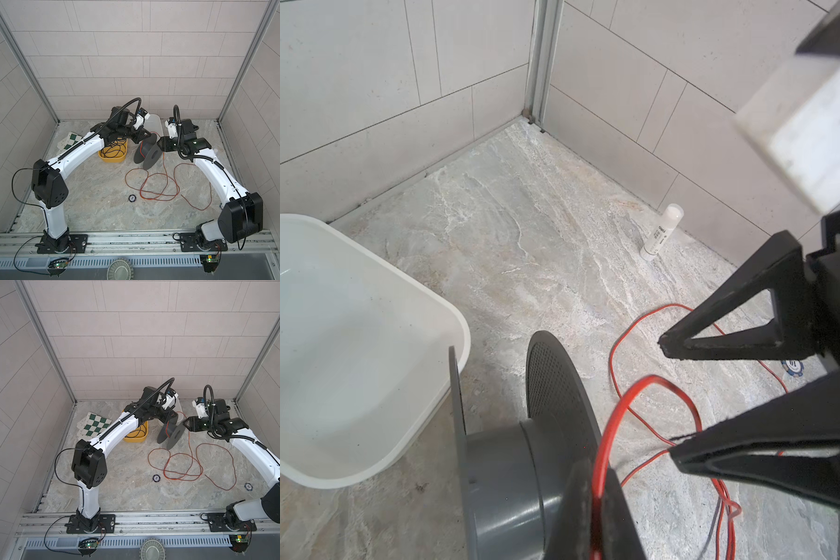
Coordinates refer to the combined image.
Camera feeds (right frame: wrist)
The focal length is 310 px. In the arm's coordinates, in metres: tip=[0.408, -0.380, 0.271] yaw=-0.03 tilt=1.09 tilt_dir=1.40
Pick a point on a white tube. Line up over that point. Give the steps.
White tube: at (660, 233)
Spot straight below the gripper: (532, 506)
Gap right in the picture ≈ 0.167 m
Gap up in the picture ≈ 0.327 m
Picture right, in the arm's axes = (cos(yaw), sin(yaw)) = (cos(-0.03), sin(-0.03)) = (1.000, -0.030)
Picture up, in the arm's axes = (-sin(yaw), cos(yaw)) = (0.030, 1.000)
Move = gap right × picture right + gap up × picture up = 0.167 × (1.000, -0.030) + 0.327 × (0.030, 1.000) = (0.177, 0.322) m
Goal = tip + move = (0.408, -0.380) + (0.177, 0.322) = (0.585, -0.058) m
Distance to move = √(0.177² + 0.322²) = 0.367 m
Lined up before moving (within 0.02 m)? 0.367 ≥ 0.02, so no
